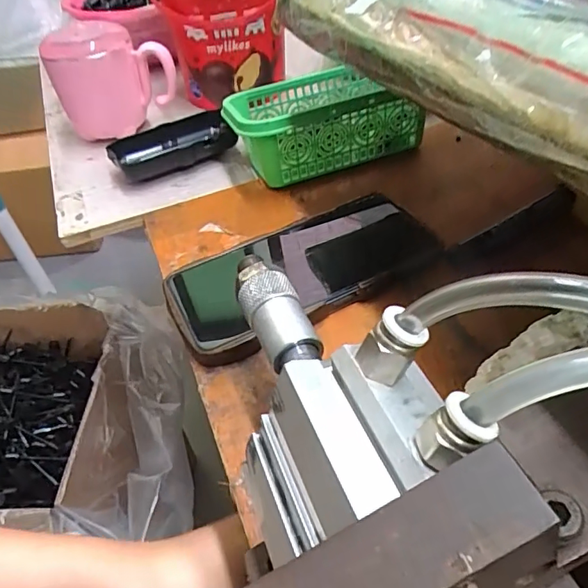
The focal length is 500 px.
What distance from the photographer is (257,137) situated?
0.354 metres

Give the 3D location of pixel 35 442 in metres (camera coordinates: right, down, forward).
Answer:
(-0.346, 0.199, 0.664)

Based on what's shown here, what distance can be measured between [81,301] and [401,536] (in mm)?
681

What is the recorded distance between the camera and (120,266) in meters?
1.552

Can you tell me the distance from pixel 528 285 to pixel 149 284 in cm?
153.6

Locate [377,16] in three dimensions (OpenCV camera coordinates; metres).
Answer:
(0.041, -0.135, 0.240)

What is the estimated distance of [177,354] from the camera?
0.696m

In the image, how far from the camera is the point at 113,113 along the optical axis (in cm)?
46.4

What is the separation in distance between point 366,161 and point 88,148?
272mm

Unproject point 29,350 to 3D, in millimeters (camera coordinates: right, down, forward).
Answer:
(-399, 85, 746)

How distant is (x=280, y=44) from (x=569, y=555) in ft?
1.586

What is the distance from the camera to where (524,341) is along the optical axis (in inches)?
8.35

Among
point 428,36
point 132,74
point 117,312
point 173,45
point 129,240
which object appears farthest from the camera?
point 129,240

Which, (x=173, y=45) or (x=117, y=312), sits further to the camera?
(x=117, y=312)

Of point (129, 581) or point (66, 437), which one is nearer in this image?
point (129, 581)

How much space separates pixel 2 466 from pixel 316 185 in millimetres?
563

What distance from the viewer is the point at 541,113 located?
0.505ft

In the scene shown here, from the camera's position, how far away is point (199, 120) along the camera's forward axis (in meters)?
0.456

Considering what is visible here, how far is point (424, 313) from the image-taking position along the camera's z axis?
0.137 meters

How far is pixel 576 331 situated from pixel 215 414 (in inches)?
6.61

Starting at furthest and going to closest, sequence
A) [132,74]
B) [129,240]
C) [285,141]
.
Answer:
[129,240] > [132,74] > [285,141]

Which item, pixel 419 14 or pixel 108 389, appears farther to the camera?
pixel 108 389

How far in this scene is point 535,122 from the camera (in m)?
0.154
